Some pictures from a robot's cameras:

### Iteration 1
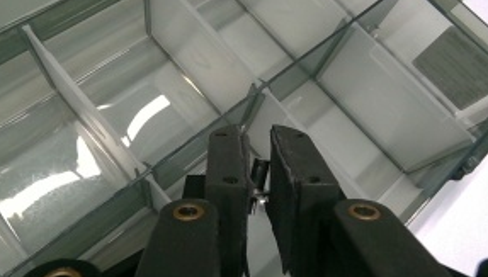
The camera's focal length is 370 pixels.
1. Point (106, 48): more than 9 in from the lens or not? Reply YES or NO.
NO

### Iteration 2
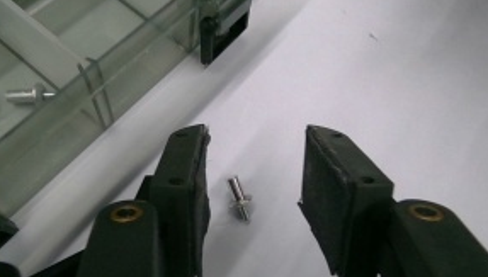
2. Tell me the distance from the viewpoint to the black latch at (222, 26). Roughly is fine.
~5 in
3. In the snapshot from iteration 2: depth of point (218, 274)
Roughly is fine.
~5 in
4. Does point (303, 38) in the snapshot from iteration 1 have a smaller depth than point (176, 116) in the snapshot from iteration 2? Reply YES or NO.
NO

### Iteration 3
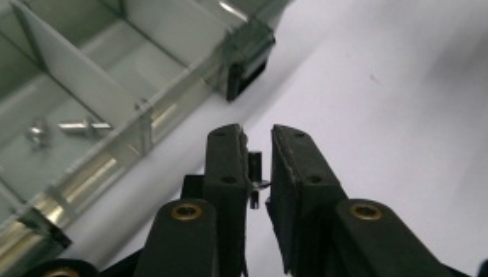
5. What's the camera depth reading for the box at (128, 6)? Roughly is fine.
~7 in
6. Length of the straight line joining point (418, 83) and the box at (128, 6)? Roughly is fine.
~6 in
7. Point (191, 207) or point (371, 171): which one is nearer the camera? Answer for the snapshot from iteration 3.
point (191, 207)
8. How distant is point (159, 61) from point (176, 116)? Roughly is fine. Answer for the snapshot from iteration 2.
~1 in
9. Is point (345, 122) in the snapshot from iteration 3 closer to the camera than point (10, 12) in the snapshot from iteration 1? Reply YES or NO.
NO
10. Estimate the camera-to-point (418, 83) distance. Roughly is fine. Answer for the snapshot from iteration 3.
~8 in
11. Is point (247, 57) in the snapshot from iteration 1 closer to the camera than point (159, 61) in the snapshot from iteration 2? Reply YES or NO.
NO
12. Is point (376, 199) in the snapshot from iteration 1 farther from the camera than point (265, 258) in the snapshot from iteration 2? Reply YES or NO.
YES
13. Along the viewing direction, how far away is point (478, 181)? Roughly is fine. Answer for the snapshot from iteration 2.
~6 in
